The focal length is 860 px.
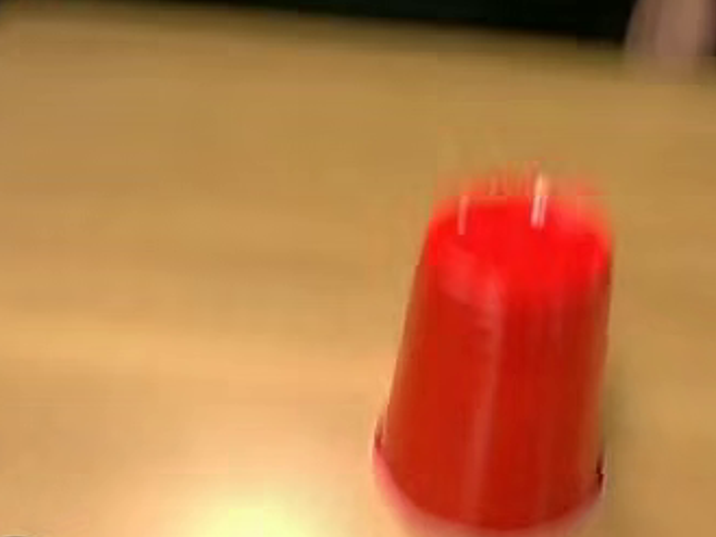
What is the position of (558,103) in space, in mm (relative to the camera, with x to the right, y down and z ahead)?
(143, -118, 599)

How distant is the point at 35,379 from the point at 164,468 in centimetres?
8.2

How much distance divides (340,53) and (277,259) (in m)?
0.25

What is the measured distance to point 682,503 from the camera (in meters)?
0.33

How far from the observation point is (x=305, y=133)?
1.846 ft

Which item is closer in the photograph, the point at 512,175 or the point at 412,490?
the point at 412,490

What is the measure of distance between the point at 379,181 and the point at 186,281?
13.8 centimetres

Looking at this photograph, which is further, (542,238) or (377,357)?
(377,357)

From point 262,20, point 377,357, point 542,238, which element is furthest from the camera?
point 262,20

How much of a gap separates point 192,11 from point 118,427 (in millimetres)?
480

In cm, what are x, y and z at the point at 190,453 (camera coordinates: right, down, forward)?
(-6.8, 7.6, 35.7)

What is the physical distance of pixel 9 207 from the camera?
496 millimetres

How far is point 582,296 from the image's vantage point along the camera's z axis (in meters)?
0.26

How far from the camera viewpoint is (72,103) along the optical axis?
590mm

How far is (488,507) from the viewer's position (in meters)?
0.30

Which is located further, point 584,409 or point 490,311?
point 584,409

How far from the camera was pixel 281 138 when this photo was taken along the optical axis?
1.828 ft

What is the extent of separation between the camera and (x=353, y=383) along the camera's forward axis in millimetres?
387

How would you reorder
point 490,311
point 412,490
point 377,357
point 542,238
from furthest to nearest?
point 377,357 > point 412,490 > point 542,238 > point 490,311

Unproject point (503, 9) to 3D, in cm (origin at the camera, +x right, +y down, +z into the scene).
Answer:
(12.0, -21.1, 69.3)

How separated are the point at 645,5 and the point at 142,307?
0.47 meters

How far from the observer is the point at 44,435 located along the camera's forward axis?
1.200 feet

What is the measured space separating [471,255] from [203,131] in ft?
1.08
